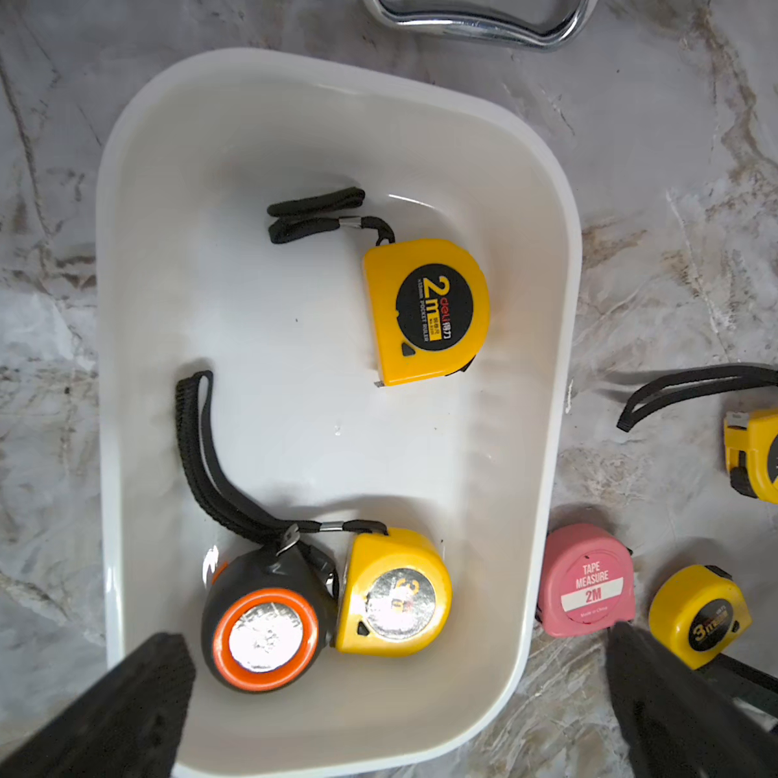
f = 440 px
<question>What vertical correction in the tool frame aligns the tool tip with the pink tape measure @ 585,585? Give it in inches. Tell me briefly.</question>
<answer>You'd move 4.4 in down.</answer>
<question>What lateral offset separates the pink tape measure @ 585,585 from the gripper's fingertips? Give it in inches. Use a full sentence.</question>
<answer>Measured left/right from the fingertips, the pink tape measure @ 585,585 sits 4.2 in right.</answer>
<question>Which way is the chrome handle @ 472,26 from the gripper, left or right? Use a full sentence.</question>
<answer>To reach the chrome handle @ 472,26, the hand has to go right.</answer>
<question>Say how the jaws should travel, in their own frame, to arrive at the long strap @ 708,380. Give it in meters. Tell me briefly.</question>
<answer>You'd move 0.191 m right, 0.021 m down and 0.183 m forward.</answer>
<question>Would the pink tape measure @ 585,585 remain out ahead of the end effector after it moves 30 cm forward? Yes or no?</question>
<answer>No</answer>
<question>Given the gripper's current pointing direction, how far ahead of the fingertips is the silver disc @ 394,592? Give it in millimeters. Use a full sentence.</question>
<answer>The axial distance from the jaws to the silver disc @ 394,592 is 89 mm.</answer>
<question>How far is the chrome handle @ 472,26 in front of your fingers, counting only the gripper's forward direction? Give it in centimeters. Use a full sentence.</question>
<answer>The along-axis distance from the fingertips to the chrome handle @ 472,26 works out to 18.5 cm.</answer>
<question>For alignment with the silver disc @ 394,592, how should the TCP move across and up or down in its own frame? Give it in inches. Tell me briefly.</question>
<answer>You'd move 0.1 in left and 3.3 in down.</answer>
